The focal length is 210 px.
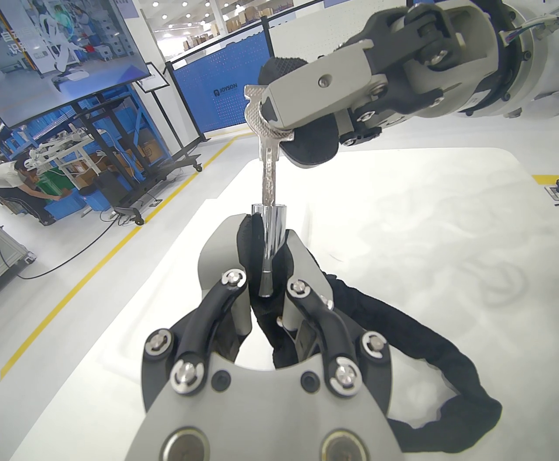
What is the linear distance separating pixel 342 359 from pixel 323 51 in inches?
121.20

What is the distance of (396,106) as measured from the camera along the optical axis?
0.315 ft

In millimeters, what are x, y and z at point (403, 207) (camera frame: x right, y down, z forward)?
(224, -45, 338)

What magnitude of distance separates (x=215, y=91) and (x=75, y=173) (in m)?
2.128

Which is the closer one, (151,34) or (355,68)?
(355,68)

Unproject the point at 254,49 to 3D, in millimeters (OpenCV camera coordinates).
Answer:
(-158, -2228, 2425)

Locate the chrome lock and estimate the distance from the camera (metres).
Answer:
(274, 229), 0.112 metres

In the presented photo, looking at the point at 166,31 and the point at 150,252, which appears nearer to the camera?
the point at 150,252

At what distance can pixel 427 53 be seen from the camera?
79 mm

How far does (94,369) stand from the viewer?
24.7cm

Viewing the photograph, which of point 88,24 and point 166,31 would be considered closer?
point 88,24

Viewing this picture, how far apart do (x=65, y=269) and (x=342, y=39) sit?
3.522 meters

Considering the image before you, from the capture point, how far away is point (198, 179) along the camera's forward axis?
7.605 feet

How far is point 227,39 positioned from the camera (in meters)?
2.480

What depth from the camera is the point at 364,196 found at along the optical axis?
0.381 metres

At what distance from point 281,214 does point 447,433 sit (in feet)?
0.661

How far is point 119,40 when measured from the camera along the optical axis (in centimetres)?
181.7

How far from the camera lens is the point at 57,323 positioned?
1246mm
